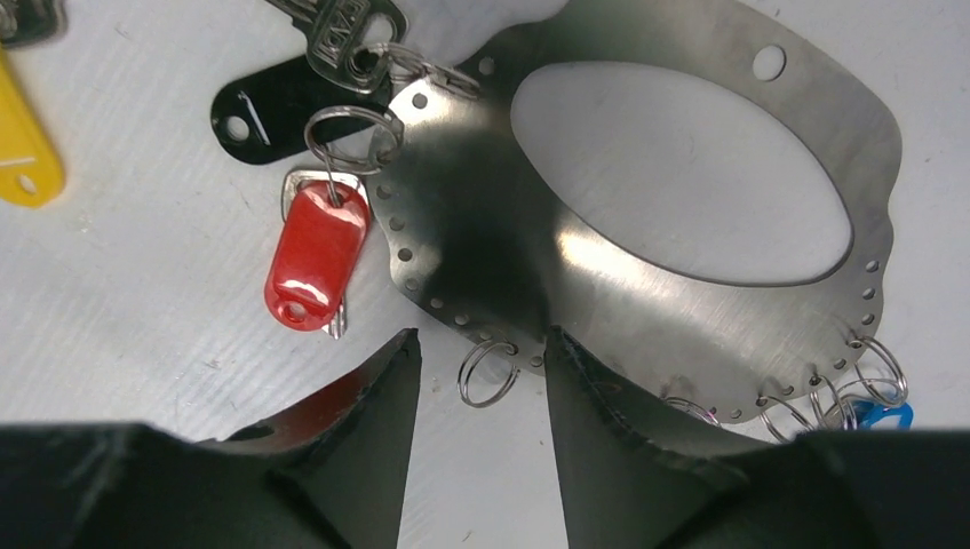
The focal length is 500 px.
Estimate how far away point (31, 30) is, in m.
0.124
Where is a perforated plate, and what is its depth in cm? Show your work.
Position in the image: (503, 263)
Endpoints: (406, 127), (889, 252)
Apparent size = √((889 − 406)² + (252 − 127)²) = 499 px
True size ≈ 15.8 cm
Distance = focal length × true size ÷ apparent size = 500 × 15.8 ÷ 499 = 15.8 cm
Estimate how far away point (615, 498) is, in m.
0.065
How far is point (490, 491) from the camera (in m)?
0.192
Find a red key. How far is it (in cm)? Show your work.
Position in the image: (325, 229)
Endpoints: (278, 246), (354, 265)
Apparent size = √((354 − 278)² + (265 − 246)²) = 78 px
True size ≈ 2.2 cm
Distance = focal length × true size ÷ apparent size = 500 × 2.2 ÷ 78 = 14.1 cm
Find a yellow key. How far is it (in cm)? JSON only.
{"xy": [31, 174], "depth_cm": 13.6}
